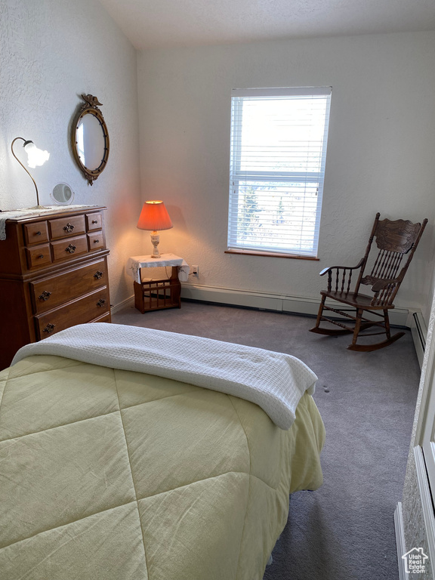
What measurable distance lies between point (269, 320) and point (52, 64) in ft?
8.74

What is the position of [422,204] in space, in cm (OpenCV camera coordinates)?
(174, -73, 333)

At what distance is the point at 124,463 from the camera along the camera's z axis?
0.99m

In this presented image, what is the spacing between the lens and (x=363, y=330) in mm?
3480

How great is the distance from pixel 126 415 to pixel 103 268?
1.94 m

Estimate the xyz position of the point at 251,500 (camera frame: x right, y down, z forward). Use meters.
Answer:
(0.09, 0.55, 1.03)

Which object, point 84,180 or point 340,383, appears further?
point 84,180

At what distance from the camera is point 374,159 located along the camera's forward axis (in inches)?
133

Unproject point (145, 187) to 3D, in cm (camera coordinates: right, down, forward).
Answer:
(-75, -107, 410)

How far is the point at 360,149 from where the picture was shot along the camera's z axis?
3.38 m

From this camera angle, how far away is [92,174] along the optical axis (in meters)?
3.26

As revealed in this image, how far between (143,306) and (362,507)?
8.61 feet

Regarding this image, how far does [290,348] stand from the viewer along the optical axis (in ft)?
10.2

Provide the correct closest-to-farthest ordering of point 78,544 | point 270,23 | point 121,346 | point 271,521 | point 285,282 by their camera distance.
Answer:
point 78,544 → point 271,521 → point 121,346 → point 270,23 → point 285,282

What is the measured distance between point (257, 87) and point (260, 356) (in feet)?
9.51

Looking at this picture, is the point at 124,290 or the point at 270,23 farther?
the point at 124,290

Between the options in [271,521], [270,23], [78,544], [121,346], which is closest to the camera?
[78,544]

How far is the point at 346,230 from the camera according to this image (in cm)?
359

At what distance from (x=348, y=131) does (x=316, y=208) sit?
0.69 m

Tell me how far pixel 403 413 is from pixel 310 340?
3.48 feet

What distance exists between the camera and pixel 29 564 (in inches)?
29.8

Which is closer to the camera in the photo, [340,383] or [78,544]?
[78,544]

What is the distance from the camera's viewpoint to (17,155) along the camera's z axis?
2525mm
